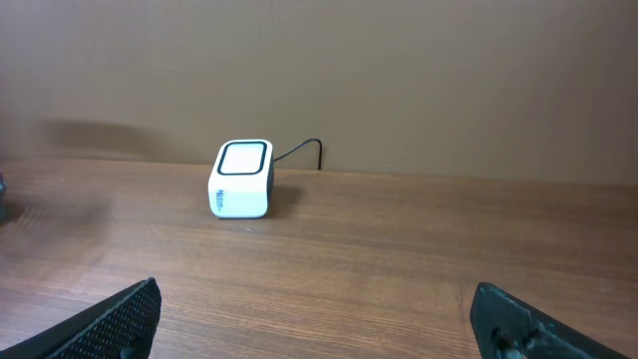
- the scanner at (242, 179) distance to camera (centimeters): 49
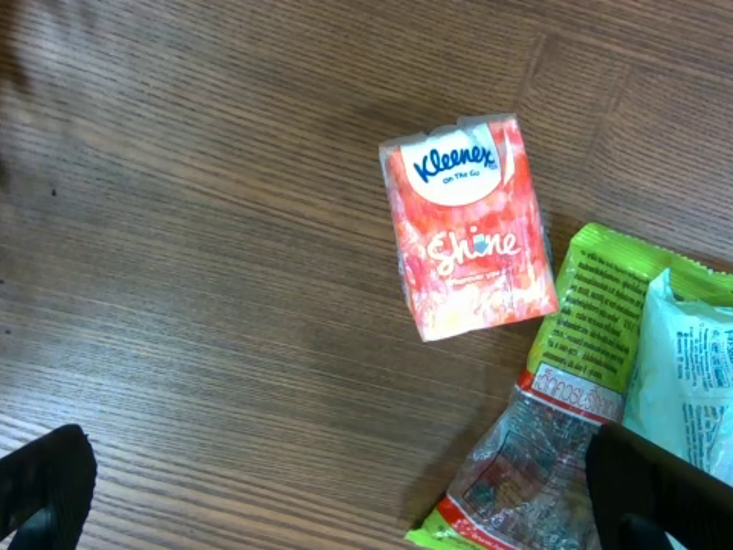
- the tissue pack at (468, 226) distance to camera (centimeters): 18
